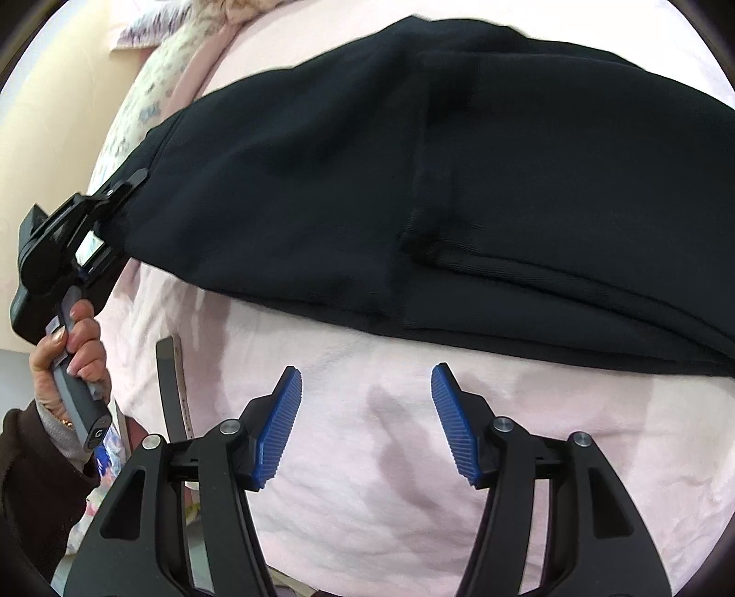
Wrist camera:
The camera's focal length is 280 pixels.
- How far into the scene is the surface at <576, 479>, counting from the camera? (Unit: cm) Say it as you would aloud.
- five centimetres
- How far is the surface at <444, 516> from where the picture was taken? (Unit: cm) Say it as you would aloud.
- sixteen centimetres
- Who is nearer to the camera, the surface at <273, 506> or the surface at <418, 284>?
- the surface at <418, 284>
